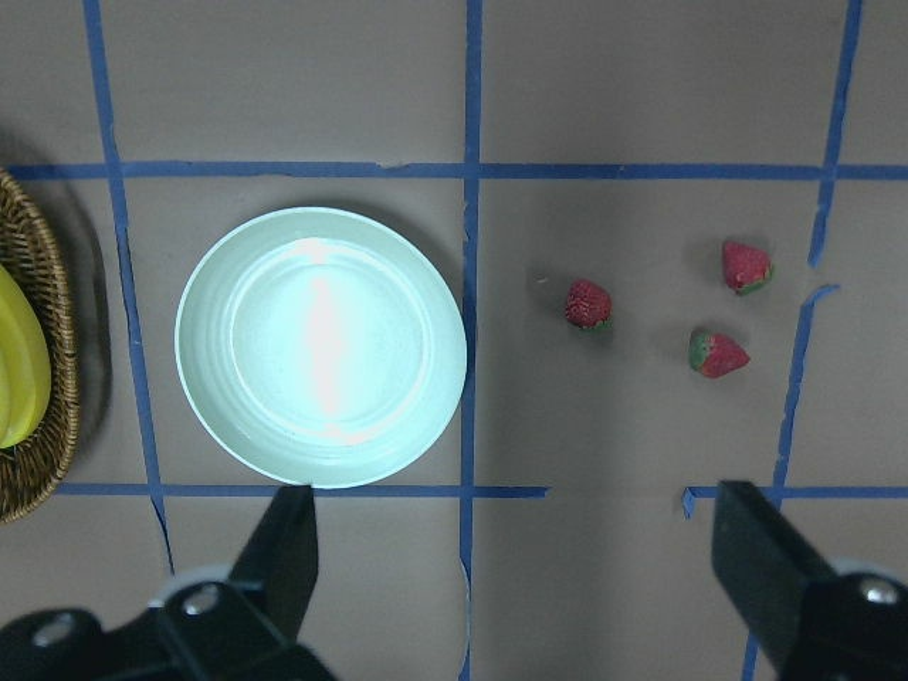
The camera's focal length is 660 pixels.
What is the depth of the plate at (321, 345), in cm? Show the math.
Real size ~ 19.6 cm
Edges: (175, 348), (466, 348)
Apparent size = 466 - 175 = 291 px
Distance = focal length * real size / apparent size = 660 * 19.6 / 291 = 44.5 cm
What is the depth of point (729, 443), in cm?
49.6
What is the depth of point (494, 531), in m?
0.516
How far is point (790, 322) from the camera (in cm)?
46.9
